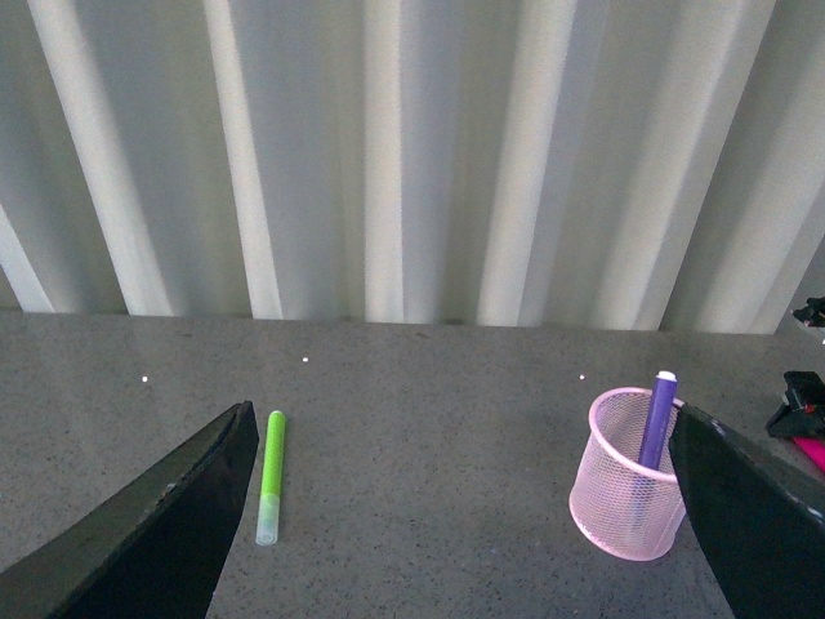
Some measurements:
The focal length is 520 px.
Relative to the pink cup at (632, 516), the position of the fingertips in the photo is higher.
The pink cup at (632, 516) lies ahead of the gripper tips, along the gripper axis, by 164 millimetres.
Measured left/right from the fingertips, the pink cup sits 146 millimetres right.
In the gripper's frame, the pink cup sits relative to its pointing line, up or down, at 233 millimetres down.
